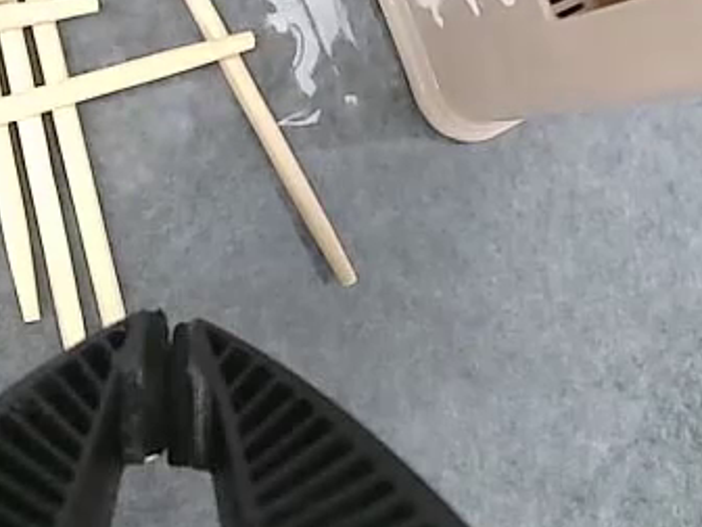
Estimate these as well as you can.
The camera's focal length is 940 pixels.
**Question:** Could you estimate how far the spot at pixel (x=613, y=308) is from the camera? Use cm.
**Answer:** ~29.7 cm.

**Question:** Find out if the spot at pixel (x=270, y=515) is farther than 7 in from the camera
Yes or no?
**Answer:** No.

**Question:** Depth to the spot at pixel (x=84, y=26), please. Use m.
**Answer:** ~0.216 m.

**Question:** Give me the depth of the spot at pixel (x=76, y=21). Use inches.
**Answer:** ~8.4 in.

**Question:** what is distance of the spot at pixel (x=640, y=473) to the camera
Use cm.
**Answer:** ~30.3 cm.

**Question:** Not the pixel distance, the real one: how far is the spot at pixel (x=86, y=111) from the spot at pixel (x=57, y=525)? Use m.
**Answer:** ~0.143 m.

